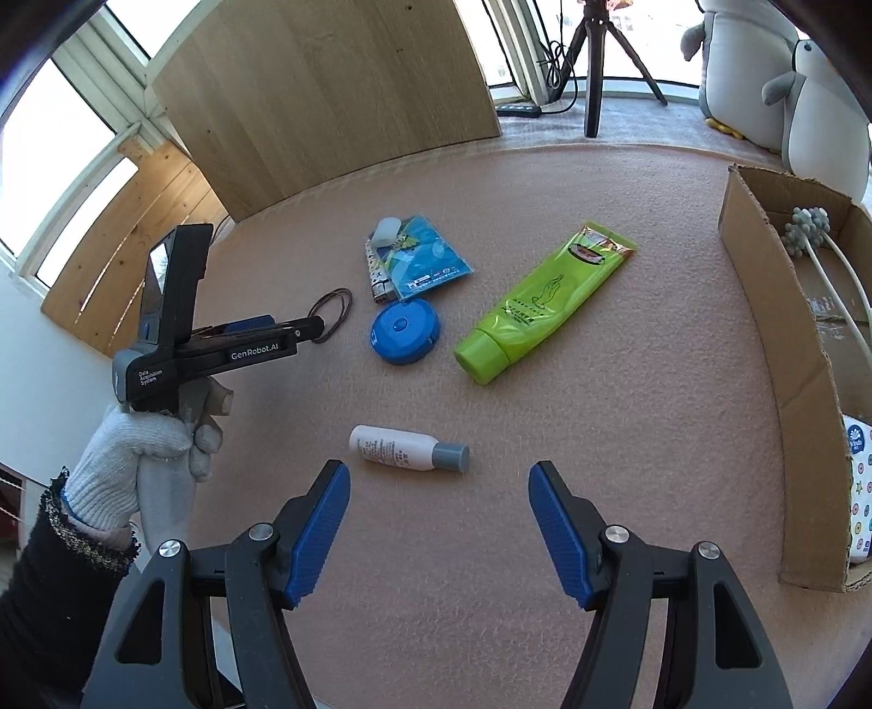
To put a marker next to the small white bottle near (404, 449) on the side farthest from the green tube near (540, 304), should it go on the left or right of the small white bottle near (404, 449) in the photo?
left
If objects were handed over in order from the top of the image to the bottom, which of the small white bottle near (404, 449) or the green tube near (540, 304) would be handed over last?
the small white bottle
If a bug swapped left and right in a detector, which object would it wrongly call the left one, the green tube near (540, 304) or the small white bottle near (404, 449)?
the green tube
